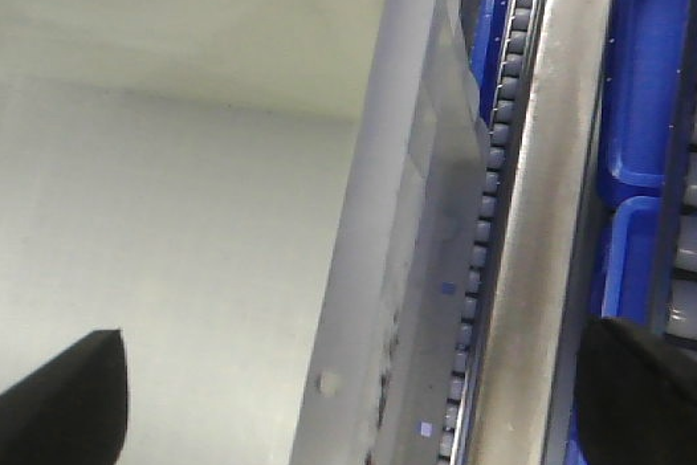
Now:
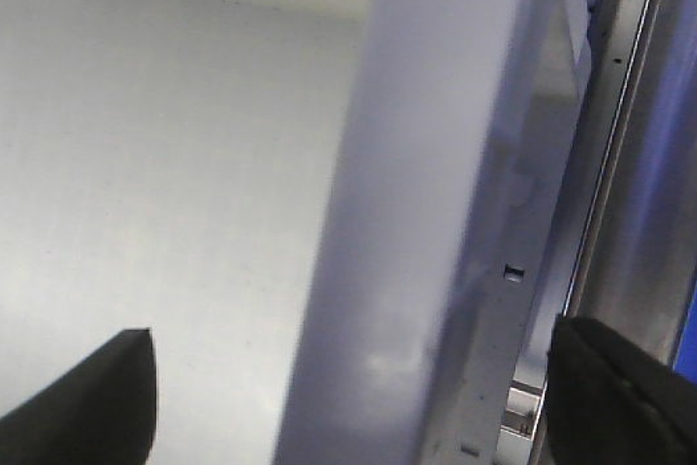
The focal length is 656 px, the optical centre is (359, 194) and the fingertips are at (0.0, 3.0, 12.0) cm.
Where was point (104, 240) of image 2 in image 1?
[122, 292]
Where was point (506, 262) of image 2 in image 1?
[441, 282]
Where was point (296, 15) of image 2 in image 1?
[282, 115]
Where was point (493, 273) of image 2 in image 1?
[432, 292]
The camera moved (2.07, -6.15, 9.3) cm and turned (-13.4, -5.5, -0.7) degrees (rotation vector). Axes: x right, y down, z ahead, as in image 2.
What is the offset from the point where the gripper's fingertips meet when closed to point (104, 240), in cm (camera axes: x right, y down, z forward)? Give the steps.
In image 1: (122, 292)
Lens distortion: small
Corrected for the turn = (122, 292) rotated by (13.4, 5.5, 0.7) degrees = (192, 135)
Shift in y = 135 − 240 = -105 px
Pixels from centre = 135 − 194 = -59 px
Depth = (focal length × move down − pixels from centre × move ahead) ÷ shift = (656 × (-6.15) − (-59) × 9.3) ÷ (-105) = (-4034.4 − (-548.7)) ÷ (-105) = -3485.7 ÷ (-105) = 33.2 cm
Right of the camera = (x − centre x) × depth ÷ focal length = (104 − 359) × 33.2 ÷ 656 = -12.9 cm
Down from the camera = (y − centre y) × depth ÷ focal length = (240 − 194) × 33.2 ÷ 656 = 2.3 cm
From the fingertips = (right, down, depth) − fingertips = (-12.9, 2.3, 33.2) − (0.0, 3.0, 12.0) = (-12.9, -0.7, 21.2) cm
Would the fingertips close on that exact spot? no
